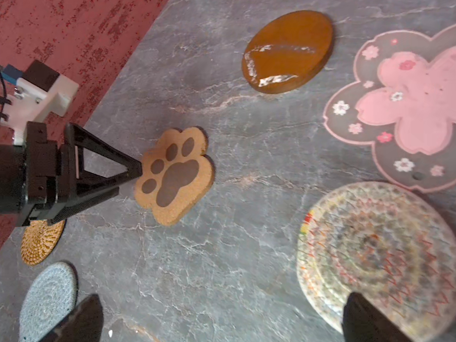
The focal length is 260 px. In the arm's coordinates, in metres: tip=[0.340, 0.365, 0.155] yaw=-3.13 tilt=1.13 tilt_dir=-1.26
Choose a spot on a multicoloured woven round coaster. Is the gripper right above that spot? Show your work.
Multicoloured woven round coaster: at (380, 258)
Going straight down, the gripper lands at: (314, 327)
Error right in the image ≈ 0.054 m
Error up in the image ≈ 0.037 m
Image right, in the arm's axes = (cos(yaw), sin(yaw)) = (cos(-3.13), sin(-3.13)) = (-1.000, -0.012)
Image up, in the arm's axes = (-sin(yaw), cos(yaw)) = (0.012, -1.000)
Move = error right · image right + error up · image up = 0.054 · (-1.000, -0.012) + 0.037 · (0.012, -1.000) = (-0.054, -0.038) m
New position = tip + move = (0.340, 0.365) + (-0.054, -0.038) = (0.286, 0.327) m
Length of the move = √((-0.054)² + (-0.038)²) = 0.066 m
Lined up (within 0.02 m)? 0.066 ≥ 0.02, so no
